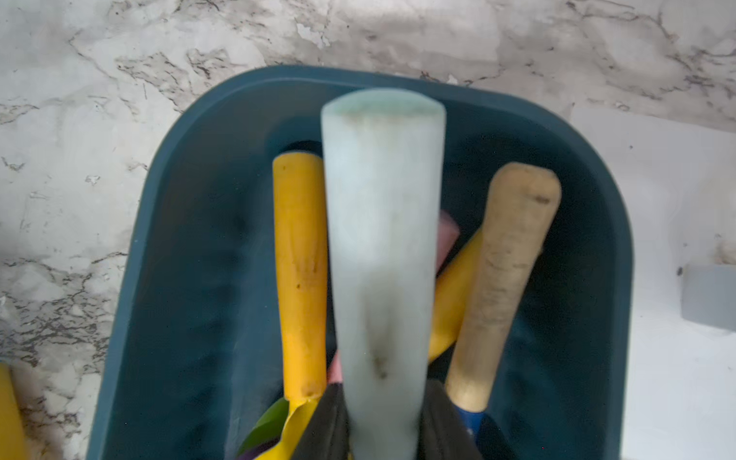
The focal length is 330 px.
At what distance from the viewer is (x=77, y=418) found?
0.176m

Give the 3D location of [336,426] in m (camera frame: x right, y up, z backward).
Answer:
(-0.007, -0.043, -0.079)

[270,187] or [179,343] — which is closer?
[179,343]

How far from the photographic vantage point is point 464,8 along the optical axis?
0.177m

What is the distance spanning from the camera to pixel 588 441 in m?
0.106

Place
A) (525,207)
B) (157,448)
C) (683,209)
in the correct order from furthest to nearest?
1. (683,209)
2. (157,448)
3. (525,207)

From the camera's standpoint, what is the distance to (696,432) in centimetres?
14.6

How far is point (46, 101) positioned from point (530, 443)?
0.974 feet

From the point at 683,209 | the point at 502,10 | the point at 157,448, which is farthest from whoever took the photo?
the point at 502,10

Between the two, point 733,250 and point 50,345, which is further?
point 50,345

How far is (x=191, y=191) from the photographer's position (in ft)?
0.408

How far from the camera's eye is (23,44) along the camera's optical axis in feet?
0.623

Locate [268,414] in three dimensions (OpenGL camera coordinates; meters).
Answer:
(-0.044, -0.075, -0.147)

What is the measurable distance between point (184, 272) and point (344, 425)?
86 mm

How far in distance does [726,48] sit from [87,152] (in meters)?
0.353

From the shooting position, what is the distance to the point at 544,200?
103 mm

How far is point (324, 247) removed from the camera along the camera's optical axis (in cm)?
14.9

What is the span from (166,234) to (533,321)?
0.152 meters

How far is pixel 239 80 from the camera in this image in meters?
0.112

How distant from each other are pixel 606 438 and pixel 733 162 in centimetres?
14.4

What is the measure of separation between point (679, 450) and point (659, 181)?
0.113 meters

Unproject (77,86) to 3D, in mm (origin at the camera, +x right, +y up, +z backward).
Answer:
(-165, 76, -186)
